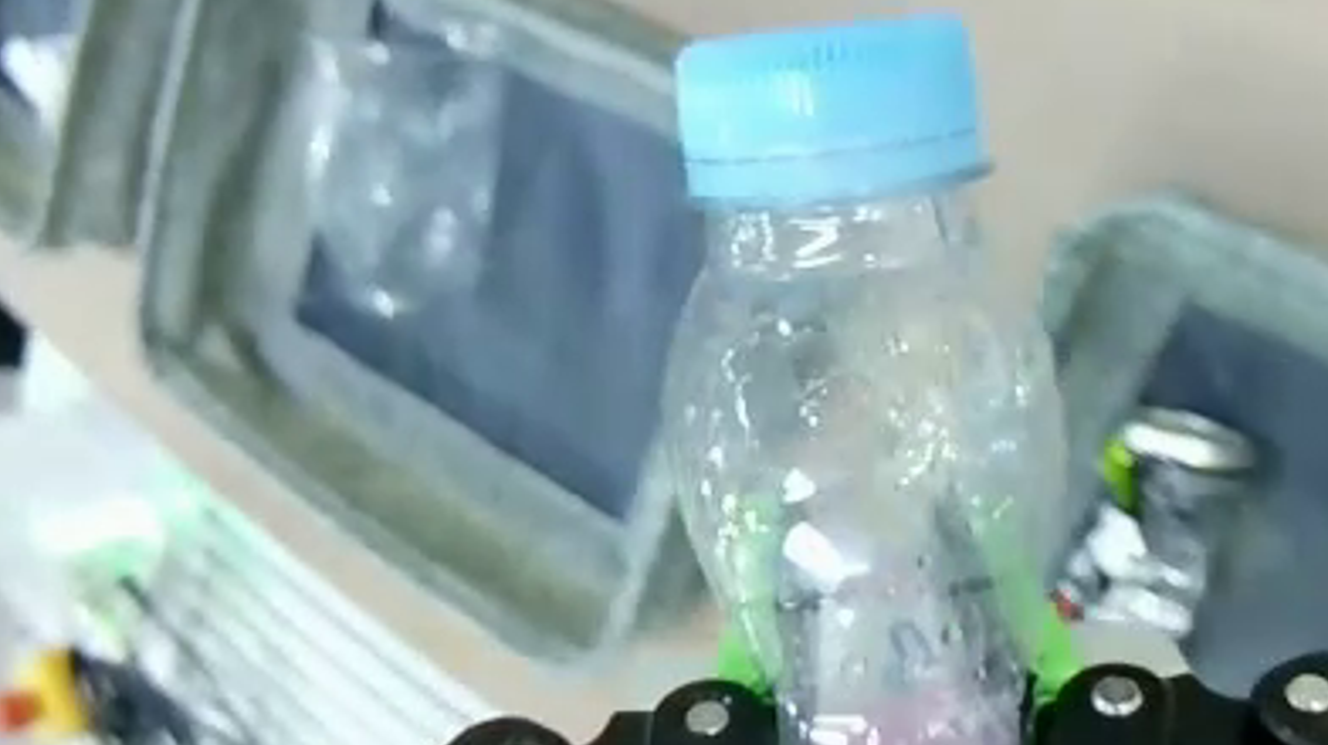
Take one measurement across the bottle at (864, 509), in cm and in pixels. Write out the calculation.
Actual size: about 3.5 cm
Edge pixels: (682, 509), (1062, 509)
Size in the image = 1062 - 682 = 380 px
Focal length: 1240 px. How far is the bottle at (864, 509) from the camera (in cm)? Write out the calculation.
Distance from the camera = focal length * actual size / size in the image = 1240 * 3.5 / 380 = 11.4 cm
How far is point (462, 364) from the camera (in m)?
0.526
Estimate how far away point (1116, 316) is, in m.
0.411
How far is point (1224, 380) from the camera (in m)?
0.401
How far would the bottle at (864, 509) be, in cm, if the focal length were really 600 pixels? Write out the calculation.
Distance from the camera = focal length * actual size / size in the image = 600 * 3.5 / 380 = 5.5 cm
